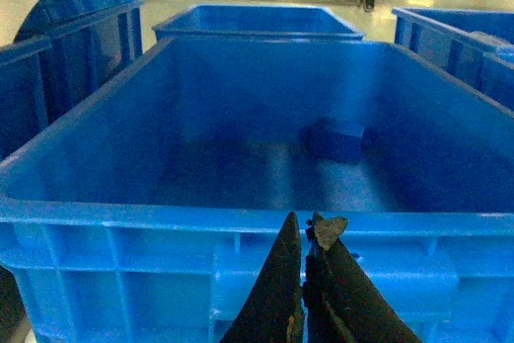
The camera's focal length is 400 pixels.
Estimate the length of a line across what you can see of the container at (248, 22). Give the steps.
Actual size ≈ 32.8 cm
Endpoints: (161, 22), (347, 22)
Size in the image = 347 - 161 = 186 px
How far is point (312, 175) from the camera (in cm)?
52.5
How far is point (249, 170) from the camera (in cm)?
53.3
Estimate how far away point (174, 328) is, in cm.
19.7
